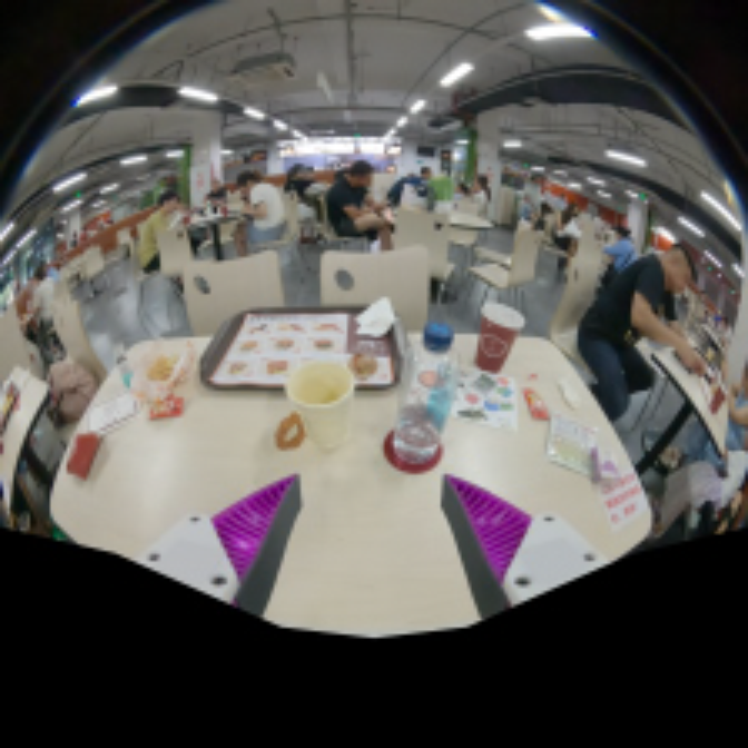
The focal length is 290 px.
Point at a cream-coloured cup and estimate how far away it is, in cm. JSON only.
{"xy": [322, 392], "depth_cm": 43.3}
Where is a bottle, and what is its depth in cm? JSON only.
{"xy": [432, 368], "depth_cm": 30.2}
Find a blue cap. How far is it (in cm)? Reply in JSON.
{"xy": [439, 338], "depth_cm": 29.2}
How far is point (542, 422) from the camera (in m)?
0.473
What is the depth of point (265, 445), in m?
0.417
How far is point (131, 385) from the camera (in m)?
0.417
